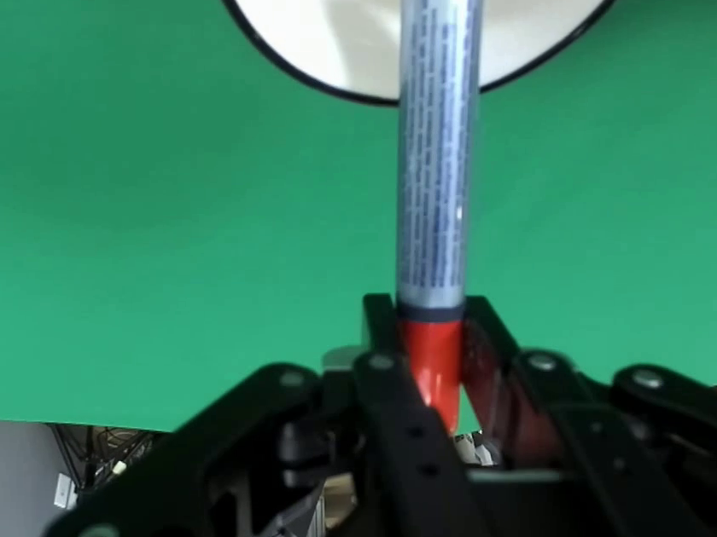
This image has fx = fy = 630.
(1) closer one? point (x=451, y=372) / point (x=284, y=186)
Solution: point (x=451, y=372)
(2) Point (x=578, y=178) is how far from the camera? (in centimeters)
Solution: 33.6 cm
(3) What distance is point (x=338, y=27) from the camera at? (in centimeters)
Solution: 15.4 cm
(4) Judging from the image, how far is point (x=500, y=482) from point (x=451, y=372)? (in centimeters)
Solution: 6.7 cm
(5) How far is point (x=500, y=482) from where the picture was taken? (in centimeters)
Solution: 9.7 cm
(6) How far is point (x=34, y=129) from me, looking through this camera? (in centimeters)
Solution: 28.3 cm
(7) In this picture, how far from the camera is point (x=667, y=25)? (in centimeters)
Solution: 26.1 cm
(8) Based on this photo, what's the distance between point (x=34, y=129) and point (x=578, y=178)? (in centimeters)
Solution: 27.1 cm
